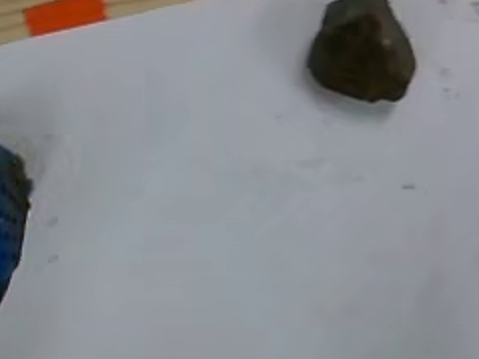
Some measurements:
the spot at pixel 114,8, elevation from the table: 0.0 cm
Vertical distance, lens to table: 20.5 cm
